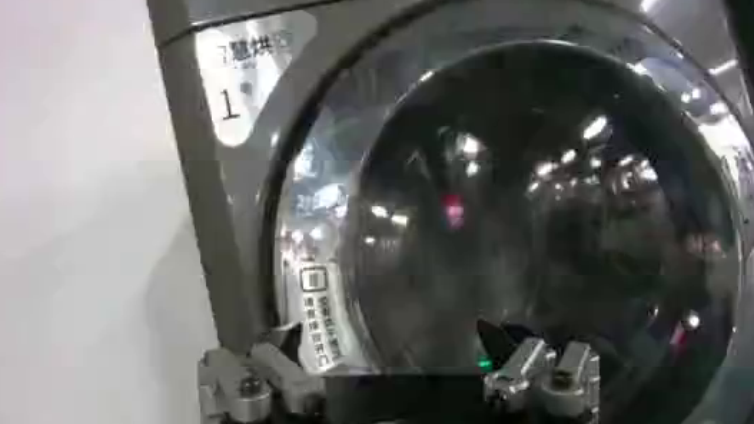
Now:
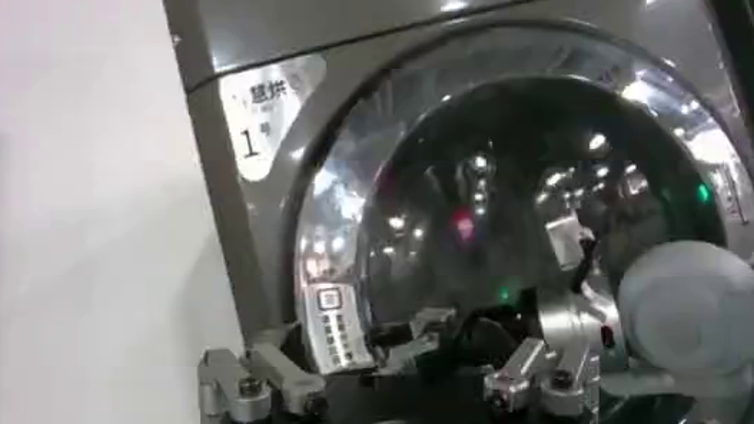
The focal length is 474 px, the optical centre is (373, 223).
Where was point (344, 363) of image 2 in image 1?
[328, 351]
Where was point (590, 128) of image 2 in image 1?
[592, 108]
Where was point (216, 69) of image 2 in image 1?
[193, 22]
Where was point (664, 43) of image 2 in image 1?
[675, 20]
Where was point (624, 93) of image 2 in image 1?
[633, 69]
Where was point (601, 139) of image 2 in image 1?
[603, 122]
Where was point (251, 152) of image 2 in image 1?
[229, 114]
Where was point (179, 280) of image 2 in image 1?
[150, 266]
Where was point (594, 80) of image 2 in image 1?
[603, 53]
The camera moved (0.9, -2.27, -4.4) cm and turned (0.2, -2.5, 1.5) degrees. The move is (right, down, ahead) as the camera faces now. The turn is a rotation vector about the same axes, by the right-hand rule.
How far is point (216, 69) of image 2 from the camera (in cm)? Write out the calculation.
Match in image 1: (193, 22)
Lens distortion: small
Corrected for the turn = (193, 22) rotated by (-0.2, 2.5, -1.5) degrees = (211, 31)
Shift in y = 31 − 69 = -38 px
Pixels from centre = 31 − 223 = -192 px
Depth = (focal length × move down − pixels from centre × move ahead) ÷ shift = (474 × (-2.27) − (-192) × (-4.4)) ÷ (-38) = (-1075.98 − 844.8) ÷ (-38) = -1920.78 ÷ (-38) = 50.5 cm
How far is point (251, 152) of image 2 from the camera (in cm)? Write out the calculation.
Match in image 1: (229, 114)
Lens distortion: small
Corrected for the turn = (229, 114) rotated by (-0.2, 2.5, -1.5) degrees = (249, 121)
Shift in y = 121 − 152 = -31 px
Pixels from centre = 121 − 223 = -102 px
Depth = (focal length × move down − pixels from centre × move ahead) ÷ shift = (474 × (-2.27) − (-102) × (-4.4)) ÷ (-31) = (-1075.98 − 448.8) ÷ (-31) = -1524.78 ÷ (-31) = 49.2 cm
